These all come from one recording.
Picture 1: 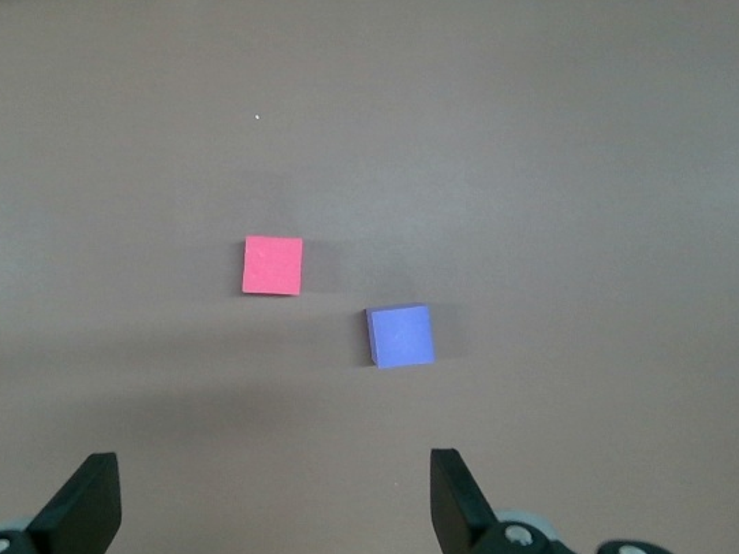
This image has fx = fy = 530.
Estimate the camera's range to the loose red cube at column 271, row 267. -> Roughly 550 millimetres.
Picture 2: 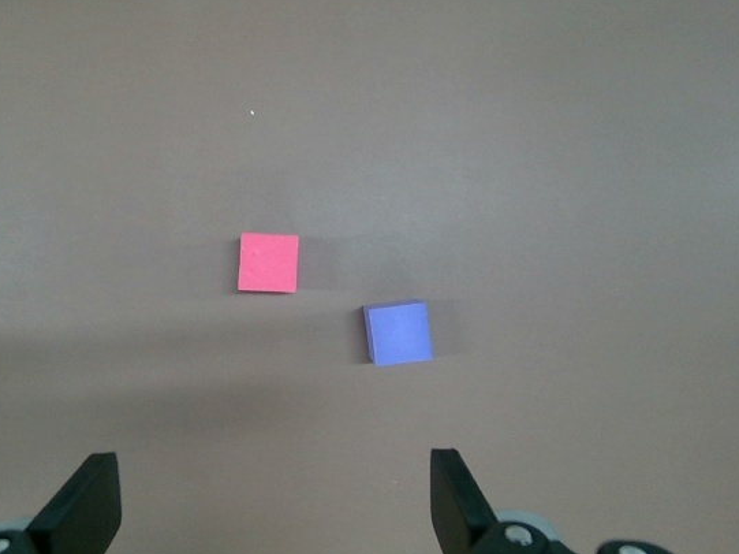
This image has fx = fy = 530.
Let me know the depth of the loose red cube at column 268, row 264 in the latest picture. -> Its depth is about 544 millimetres.
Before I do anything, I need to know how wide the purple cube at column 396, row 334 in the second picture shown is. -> Looks like 66 millimetres.
